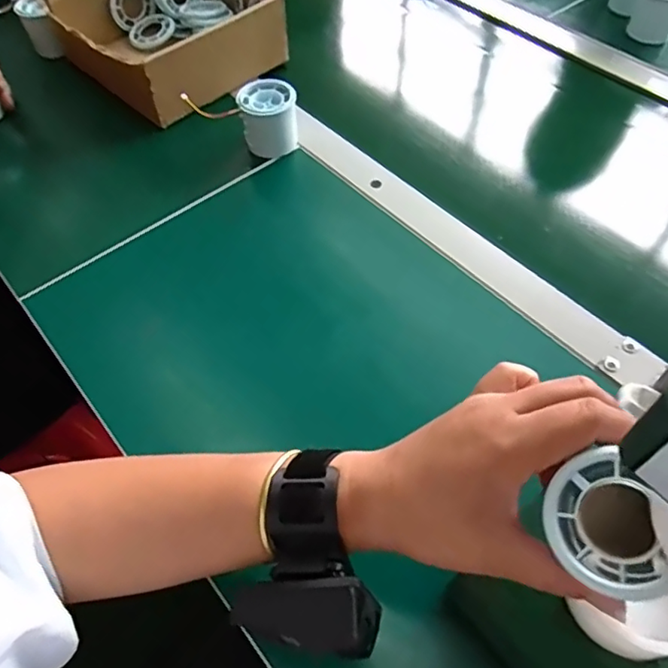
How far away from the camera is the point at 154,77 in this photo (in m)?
0.559

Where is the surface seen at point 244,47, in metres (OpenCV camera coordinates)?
(-0.098, -0.315, 0.620)

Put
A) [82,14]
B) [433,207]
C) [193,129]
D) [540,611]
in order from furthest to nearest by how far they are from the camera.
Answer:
[82,14] → [193,129] → [433,207] → [540,611]

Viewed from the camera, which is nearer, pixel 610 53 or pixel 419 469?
pixel 419 469

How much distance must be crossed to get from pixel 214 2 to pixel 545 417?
69.8cm

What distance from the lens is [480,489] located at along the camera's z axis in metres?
0.239

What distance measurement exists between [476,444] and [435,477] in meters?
0.023

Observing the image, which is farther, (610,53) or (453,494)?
(610,53)

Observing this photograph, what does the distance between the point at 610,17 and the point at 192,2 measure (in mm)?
546

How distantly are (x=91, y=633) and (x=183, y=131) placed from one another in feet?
1.581

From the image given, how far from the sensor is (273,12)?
2.038 ft

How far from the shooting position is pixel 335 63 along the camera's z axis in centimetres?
205.9

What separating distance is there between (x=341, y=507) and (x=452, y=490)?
5.6 centimetres

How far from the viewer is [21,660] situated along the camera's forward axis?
0.821 feet

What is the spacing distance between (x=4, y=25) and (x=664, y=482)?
0.803 metres

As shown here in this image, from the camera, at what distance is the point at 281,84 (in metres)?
0.555

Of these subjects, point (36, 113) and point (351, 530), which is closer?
point (351, 530)

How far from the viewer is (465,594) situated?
32.4 cm

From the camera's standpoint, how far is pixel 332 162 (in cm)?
55.8

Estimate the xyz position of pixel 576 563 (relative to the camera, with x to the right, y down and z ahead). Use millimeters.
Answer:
(96, 91, 224)

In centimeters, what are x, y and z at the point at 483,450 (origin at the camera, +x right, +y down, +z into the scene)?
(6.3, 4.9, 24.0)

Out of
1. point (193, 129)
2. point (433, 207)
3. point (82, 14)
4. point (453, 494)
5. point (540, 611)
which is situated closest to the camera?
point (453, 494)

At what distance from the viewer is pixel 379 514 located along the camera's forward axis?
0.260 metres
